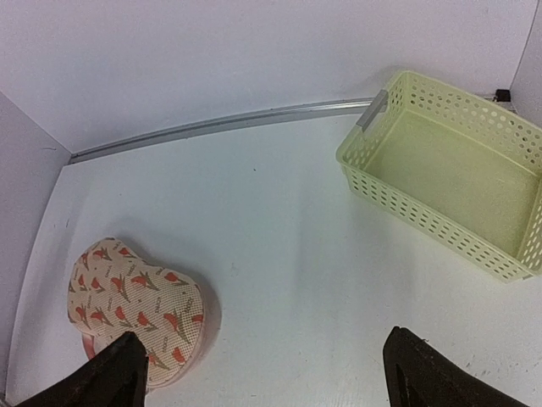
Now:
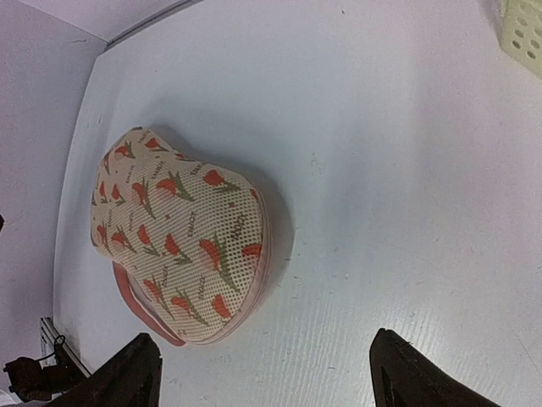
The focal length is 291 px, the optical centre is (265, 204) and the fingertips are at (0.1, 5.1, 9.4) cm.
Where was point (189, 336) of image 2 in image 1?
[154, 380]
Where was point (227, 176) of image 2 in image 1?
[180, 276]
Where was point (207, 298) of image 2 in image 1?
[168, 351]
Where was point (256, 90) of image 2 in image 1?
[195, 220]
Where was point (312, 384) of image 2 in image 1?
out of view
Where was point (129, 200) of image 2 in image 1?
[108, 289]
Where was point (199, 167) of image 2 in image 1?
[161, 270]
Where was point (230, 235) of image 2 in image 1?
[184, 310]
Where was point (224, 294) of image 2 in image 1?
[181, 346]
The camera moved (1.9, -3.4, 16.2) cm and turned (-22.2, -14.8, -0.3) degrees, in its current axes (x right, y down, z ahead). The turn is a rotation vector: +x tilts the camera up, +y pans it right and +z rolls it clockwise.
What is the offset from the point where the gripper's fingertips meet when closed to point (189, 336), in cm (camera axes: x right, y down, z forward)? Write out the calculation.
Same point in image 1: (154, 380)
Lens distortion: too large to triangulate
Depth by eye ≈ 25.0 cm
Right of the camera ≈ -7.2 cm
Down from the camera ≈ 12.4 cm
From the fingertips = (right, down, depth) - fingertips = (-7.2, 12.4, 25.0) - (0.1, 5.1, 9.4) = (-7.3, 7.3, 15.6) cm
Is that point where the fingertips would close? no
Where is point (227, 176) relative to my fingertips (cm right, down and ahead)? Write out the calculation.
Same point in image 1: (180, 276)
Lens distortion: too large to triangulate
Depth by eye ≈ 25.3 cm
Right of the camera = (x - centre x) * depth / focal length = (227 - 265) * 25.3 / 291 = -3.3 cm
Down from the camera = (y - centre y) * depth / focal length = (176 - 204) * 25.3 / 291 = -2.4 cm
From the fingertips = (right, down, depth) - fingertips = (-3.3, -2.4, 25.3) - (0.1, 5.1, 9.4) = (-3.4, -7.5, 15.9) cm
Is that point where the fingertips would close? no
